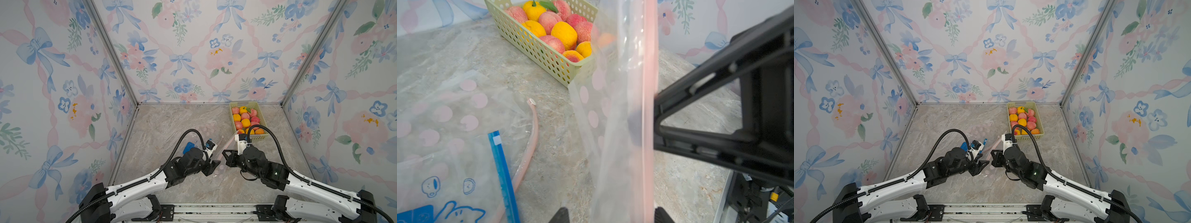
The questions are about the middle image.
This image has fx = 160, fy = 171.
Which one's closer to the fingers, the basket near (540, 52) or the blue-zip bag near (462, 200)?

The blue-zip bag.

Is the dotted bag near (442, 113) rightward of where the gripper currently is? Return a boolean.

False

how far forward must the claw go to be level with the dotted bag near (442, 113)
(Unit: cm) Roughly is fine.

About 19 cm.

